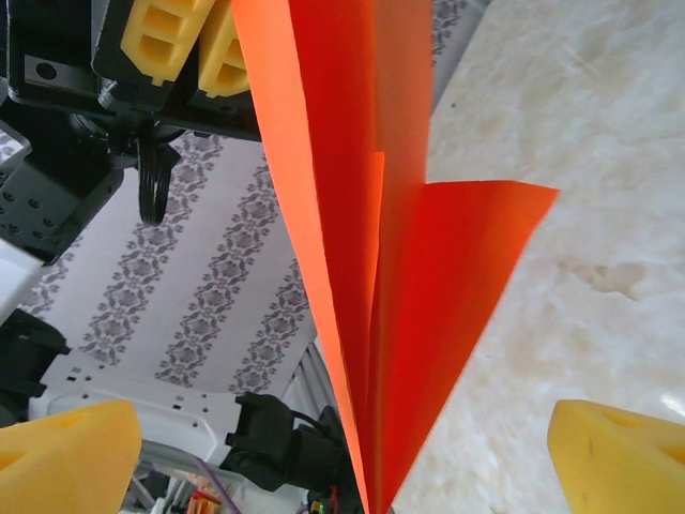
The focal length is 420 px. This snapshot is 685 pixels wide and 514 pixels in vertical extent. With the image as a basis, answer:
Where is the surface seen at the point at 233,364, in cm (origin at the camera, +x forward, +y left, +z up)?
(77.4, 20.1, -19.0)

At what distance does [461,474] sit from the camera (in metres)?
0.348

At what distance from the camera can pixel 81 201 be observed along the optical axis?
0.779 ft

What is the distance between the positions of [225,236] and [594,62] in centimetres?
57.1

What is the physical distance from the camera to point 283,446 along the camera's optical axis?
0.451 metres

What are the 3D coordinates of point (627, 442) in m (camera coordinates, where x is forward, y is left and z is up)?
(0.069, -0.047, -0.030)

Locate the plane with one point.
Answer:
(369, 269)

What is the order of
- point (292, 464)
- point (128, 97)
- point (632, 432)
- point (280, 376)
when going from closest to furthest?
point (632, 432), point (128, 97), point (292, 464), point (280, 376)

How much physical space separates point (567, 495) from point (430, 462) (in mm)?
329

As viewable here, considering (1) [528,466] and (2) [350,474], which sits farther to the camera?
(2) [350,474]

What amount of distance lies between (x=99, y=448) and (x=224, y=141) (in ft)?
2.201

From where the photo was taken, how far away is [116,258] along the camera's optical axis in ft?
2.270

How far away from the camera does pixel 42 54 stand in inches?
5.51

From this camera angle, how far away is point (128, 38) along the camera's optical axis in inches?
4.38

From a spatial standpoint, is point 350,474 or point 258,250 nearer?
point 350,474

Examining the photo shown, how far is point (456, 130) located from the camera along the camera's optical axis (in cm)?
64.5

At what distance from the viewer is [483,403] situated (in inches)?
14.17

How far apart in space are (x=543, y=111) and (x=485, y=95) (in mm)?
162
